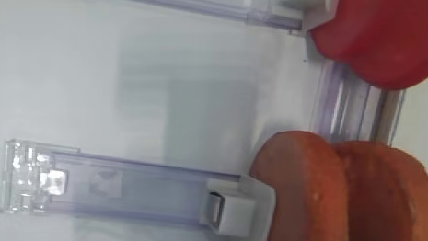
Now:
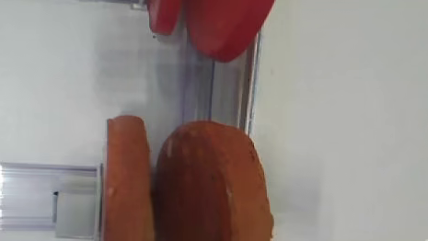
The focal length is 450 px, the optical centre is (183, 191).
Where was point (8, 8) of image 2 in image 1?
[184, 27]
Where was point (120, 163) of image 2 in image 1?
[321, 172]
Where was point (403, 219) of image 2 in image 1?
out of view
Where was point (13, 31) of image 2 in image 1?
[185, 48]
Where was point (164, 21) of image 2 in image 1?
[346, 52]
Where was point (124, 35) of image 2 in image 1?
[278, 58]
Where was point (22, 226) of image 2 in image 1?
[165, 221]
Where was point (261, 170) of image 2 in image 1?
out of view
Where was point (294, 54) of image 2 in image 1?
[426, 88]
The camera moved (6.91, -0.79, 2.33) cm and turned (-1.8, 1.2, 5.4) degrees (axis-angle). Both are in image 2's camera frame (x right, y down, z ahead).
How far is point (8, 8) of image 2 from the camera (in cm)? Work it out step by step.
Same point in image 1: (184, 27)
Lens distortion: small
With the camera's turn undone = (184, 27) rotated by (1.8, -1.2, -5.4) degrees = (158, 12)
Shift in x = 158 - 8 = 150 px
Pixels from centre = 158 - 183 = -25 px
Depth = (focal length × move right - pixels from centre × move ahead) / shift = (450 × 6.91 - (-25) × 2.33) / 150 = (3109.5 - (-58.25)) / 150 = 3167.75 / 150 = 21.1 cm
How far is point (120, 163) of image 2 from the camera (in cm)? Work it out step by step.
Same point in image 1: (321, 172)
Lens distortion: small
With the camera's turn undone = (321, 172) rotated by (1.8, -1.2, -5.4) degrees = (308, 146)
Shift in x = 308 - 120 = 188 px
Pixels from centre = 308 - 183 = 125 px
Depth = (focal length × move right - pixels from centre × move ahead) / shift = (450 × 6.91 - 125 × 2.33) / 188 = (3109.5 - 291.25) / 188 = 2818.25 / 188 = 15.0 cm
